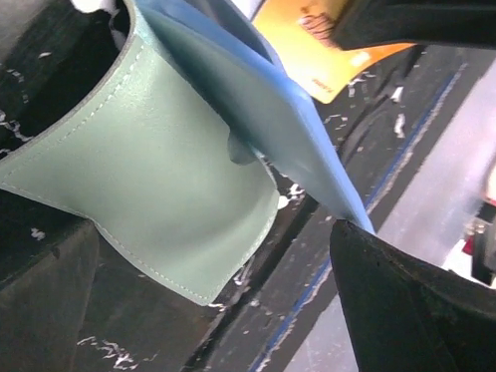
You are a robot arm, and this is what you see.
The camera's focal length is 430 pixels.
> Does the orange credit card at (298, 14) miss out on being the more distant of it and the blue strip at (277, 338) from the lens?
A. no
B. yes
B
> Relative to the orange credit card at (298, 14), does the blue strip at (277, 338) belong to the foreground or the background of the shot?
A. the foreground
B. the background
B
